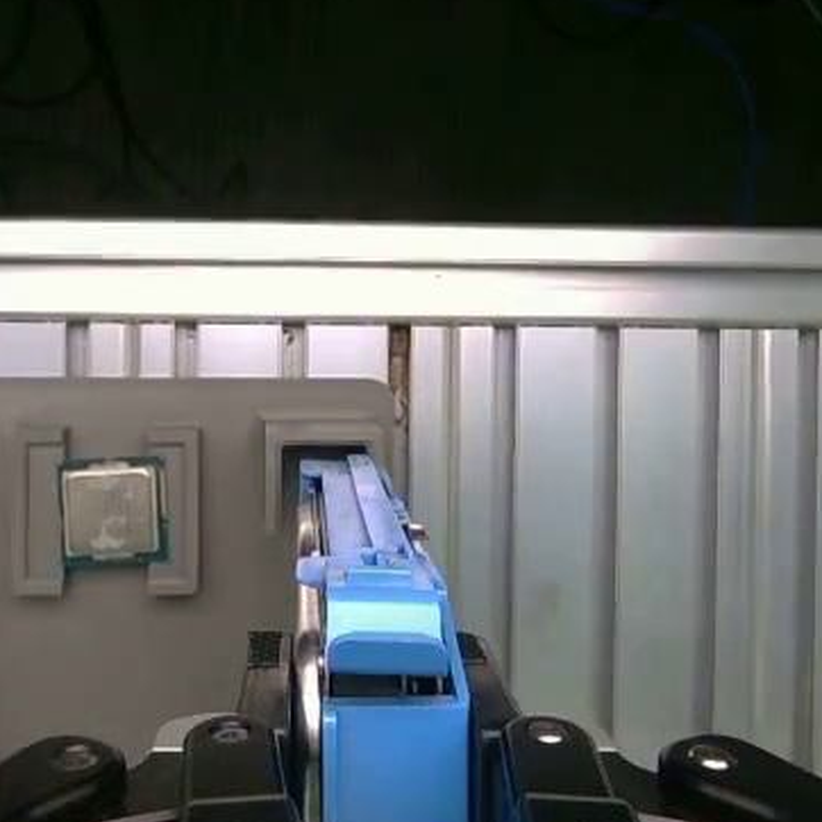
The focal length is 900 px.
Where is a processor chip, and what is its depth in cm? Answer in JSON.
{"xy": [110, 502], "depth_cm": 31.0}
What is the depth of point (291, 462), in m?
0.319
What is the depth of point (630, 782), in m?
0.105
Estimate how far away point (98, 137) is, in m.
1.141
